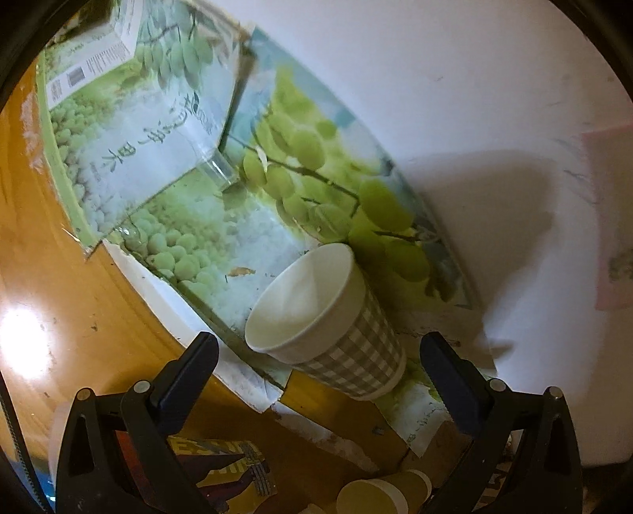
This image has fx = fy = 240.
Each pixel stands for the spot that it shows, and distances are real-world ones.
How far would I have to move to get from pixel column 509, row 253 to pixel column 284, row 56 in a straight line?
Somewhere around 4.4 in.

Pixel column 203, row 296 from pixel column 230, row 122, distance?
I'd say 4.1 in.

Where along the depth axis is pixel column 203, row 296, counting from the camera?
About 5.3 in.

Does pixel column 402, row 311 appear deeper in the image than pixel column 359, row 75? Return a boolean.
true

From the camera's point of view, how much farther is pixel column 139, row 113 than pixel column 509, row 253?
1.9 in.

Compared with pixel column 230, row 122, is pixel column 284, row 56 farther from the camera? Return a boolean.
false

